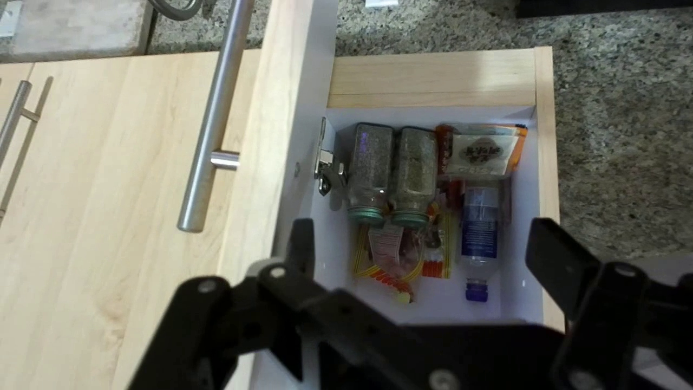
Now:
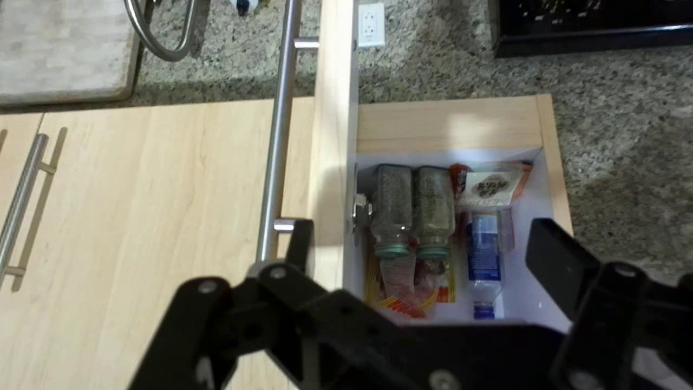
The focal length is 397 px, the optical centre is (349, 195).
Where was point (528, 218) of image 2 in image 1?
[522, 188]
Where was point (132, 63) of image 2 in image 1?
[146, 23]
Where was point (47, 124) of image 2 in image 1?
[36, 73]
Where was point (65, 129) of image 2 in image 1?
[51, 78]
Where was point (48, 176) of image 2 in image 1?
[32, 123]
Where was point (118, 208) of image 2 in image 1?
[91, 157]
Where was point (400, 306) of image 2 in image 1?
[384, 276]
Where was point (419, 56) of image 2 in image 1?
[434, 17]
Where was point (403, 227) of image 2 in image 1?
[381, 191]
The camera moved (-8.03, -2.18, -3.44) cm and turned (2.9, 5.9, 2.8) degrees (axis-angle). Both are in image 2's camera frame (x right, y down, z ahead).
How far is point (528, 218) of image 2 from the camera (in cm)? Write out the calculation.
Match in image 1: (522, 188)
Lens distortion: small
With the camera's turn undone = (522, 188) rotated by (-2.9, -5.9, -2.8) degrees = (475, 201)
Disparity in x = 475 - 528 = -53 px
Pixels from centre = 475 - 349 = 126 px
Depth = (focal length * move right - pixels from centre * move ahead) / disparity = (397 * (-8.03) - 126 * (-3.44)) / (-53) = (-3187.91 - (-433.44)) / (-53) = -2754.47 / (-53) = 52.0 cm
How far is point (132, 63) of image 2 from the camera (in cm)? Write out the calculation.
Match in image 1: (146, 23)
Lens distortion: small
With the camera's turn undone = (146, 23) rotated by (-2.9, -5.9, -2.8) degrees = (88, 48)
Disparity in x = 88 - 132 = -44 px
Pixels from centre = 88 - 349 = -261 px
Depth = (focal length * move right - pixels from centre * move ahead) / disparity = (397 * (-8.03) - (-261) * (-3.44)) / (-44) = (-3187.91 - 897.84) / (-44) = -4085.75 / (-44) = 92.9 cm
